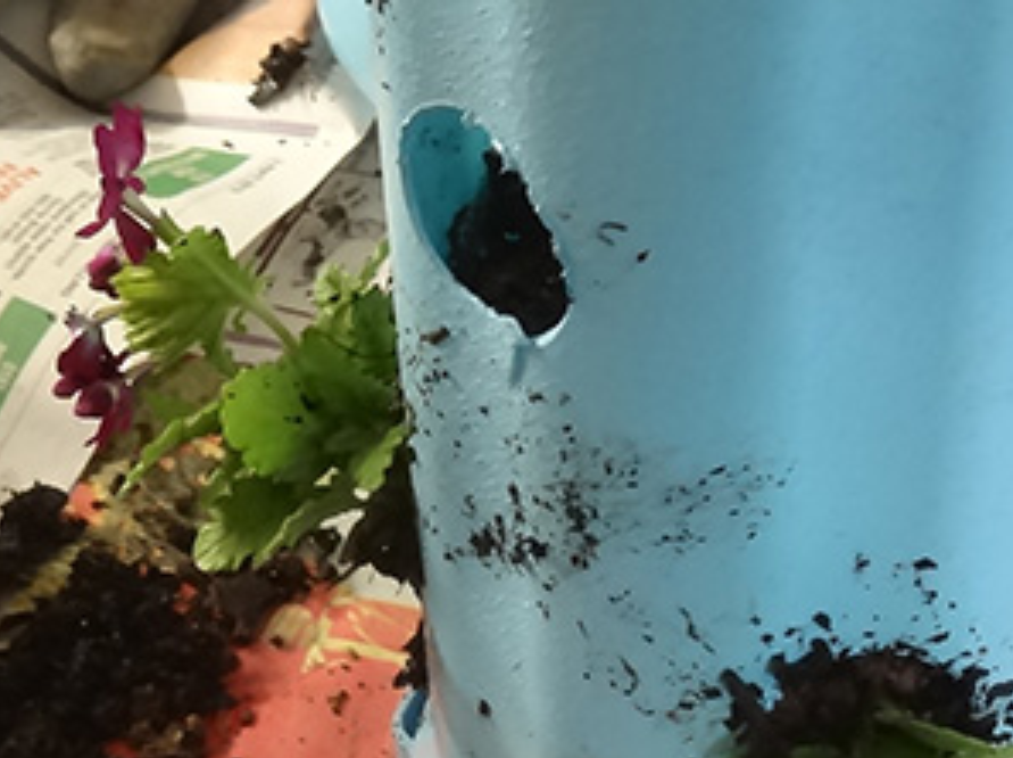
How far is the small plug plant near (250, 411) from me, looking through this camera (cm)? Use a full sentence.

The distance from the camera to the small plug plant near (250, 411) is 64.8 cm.

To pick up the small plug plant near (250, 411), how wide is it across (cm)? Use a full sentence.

In reality, the small plug plant near (250, 411) is 7.0 cm wide.

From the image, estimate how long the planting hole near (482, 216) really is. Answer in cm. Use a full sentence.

The real-world length of the planting hole near (482, 216) comes to approximately 5.0 cm.

